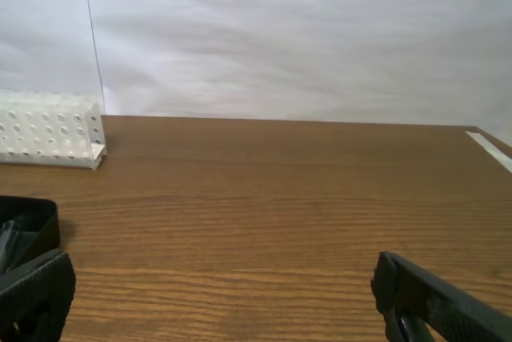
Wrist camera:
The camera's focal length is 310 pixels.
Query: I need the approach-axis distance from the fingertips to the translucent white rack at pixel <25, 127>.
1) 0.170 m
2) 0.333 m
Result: 2) 0.333 m
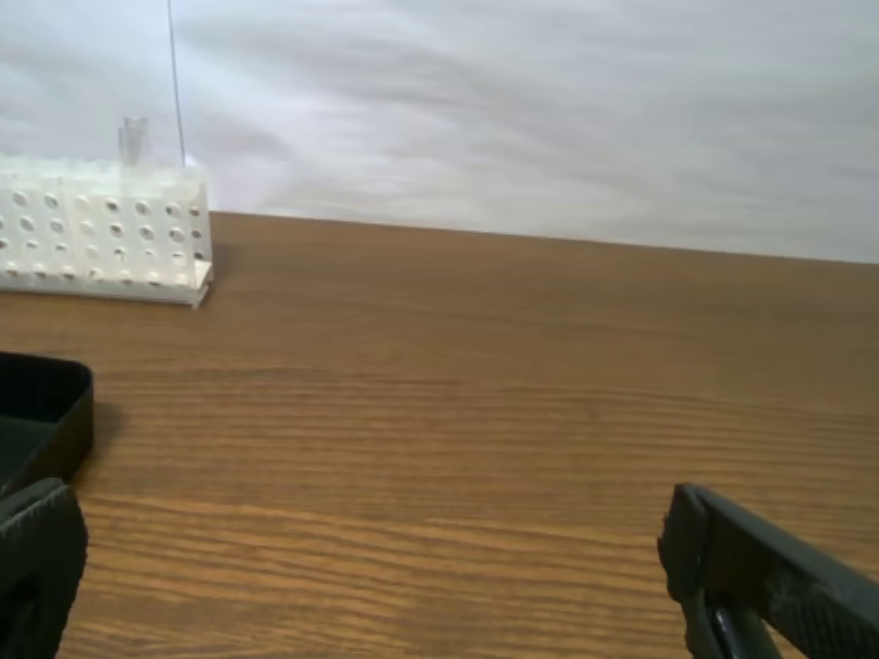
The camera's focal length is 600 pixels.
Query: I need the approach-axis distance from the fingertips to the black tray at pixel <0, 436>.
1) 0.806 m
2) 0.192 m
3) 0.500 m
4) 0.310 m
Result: 2) 0.192 m
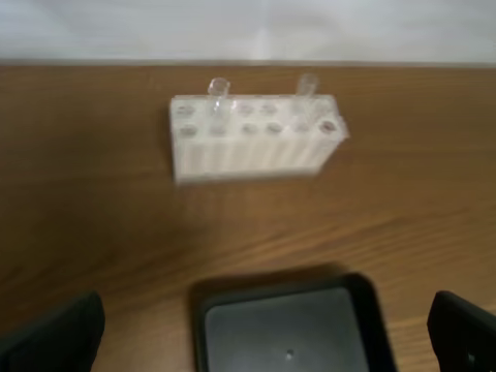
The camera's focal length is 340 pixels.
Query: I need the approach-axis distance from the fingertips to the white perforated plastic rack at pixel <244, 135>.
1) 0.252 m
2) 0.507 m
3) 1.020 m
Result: 1) 0.252 m
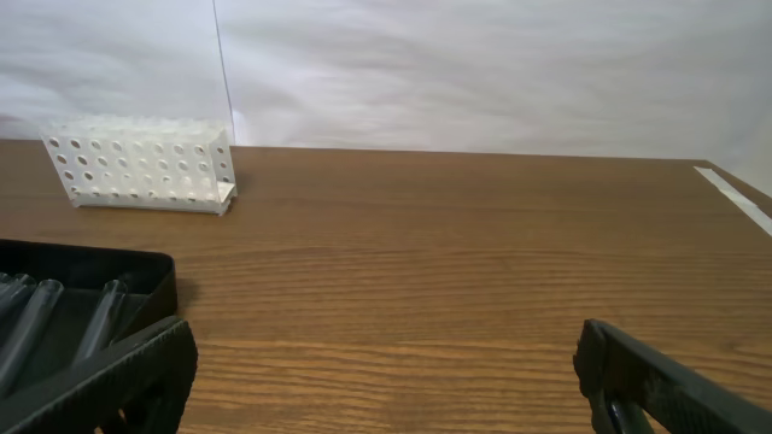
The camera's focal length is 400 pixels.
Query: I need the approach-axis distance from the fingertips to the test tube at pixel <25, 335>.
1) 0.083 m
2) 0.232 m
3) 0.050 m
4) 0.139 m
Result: 4) 0.139 m
